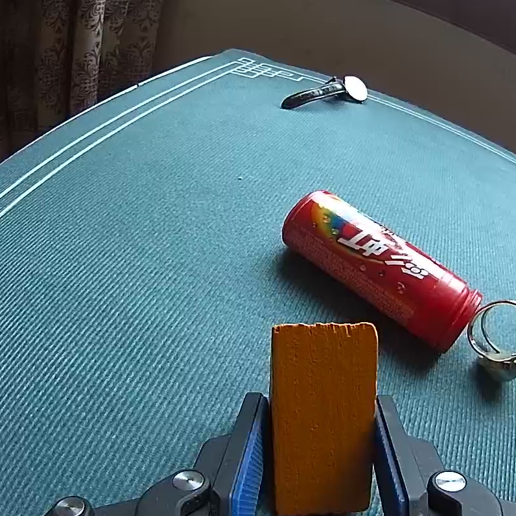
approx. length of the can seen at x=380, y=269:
4 in
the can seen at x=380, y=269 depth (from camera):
6 in
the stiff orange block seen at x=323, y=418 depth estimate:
4 in
